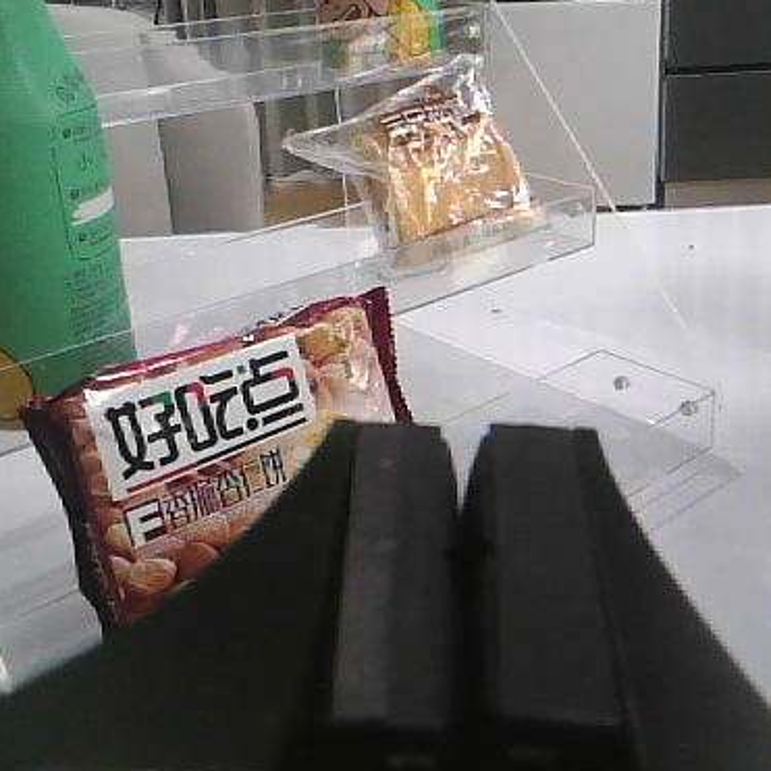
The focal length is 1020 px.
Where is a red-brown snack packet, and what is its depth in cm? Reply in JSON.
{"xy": [165, 452], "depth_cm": 34.6}
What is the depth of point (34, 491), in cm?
52.3
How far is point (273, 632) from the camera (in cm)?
7.3
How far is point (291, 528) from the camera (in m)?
0.09
